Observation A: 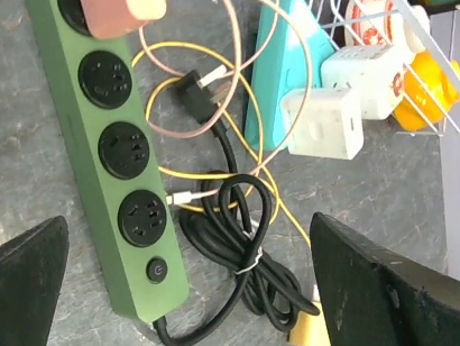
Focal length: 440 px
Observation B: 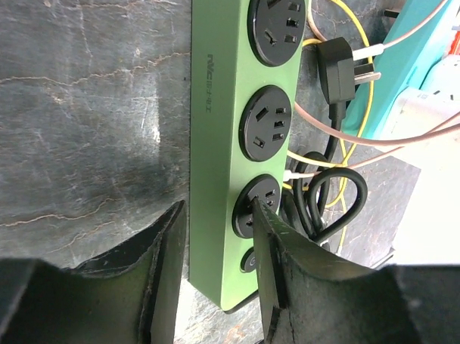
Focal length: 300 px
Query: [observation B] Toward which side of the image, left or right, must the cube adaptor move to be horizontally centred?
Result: left
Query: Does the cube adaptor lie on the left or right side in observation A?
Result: left
